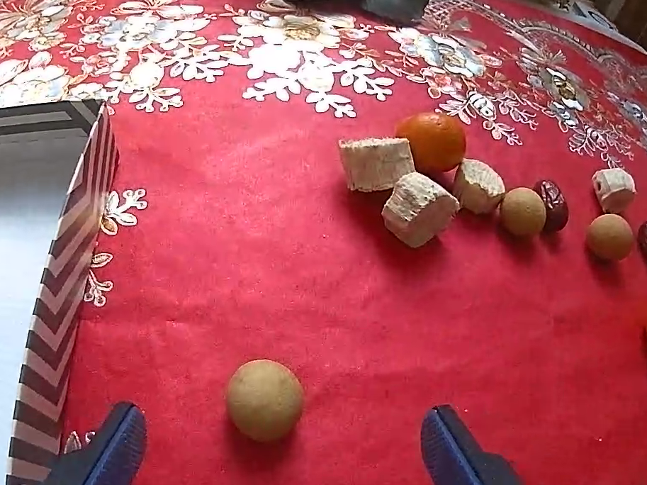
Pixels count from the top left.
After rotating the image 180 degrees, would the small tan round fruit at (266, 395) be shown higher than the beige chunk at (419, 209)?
yes

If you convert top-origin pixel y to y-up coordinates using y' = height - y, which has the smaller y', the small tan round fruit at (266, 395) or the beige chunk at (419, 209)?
the small tan round fruit

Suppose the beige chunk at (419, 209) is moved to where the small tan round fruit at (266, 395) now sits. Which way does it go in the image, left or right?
left

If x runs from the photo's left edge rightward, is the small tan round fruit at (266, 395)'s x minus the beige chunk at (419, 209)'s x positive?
no

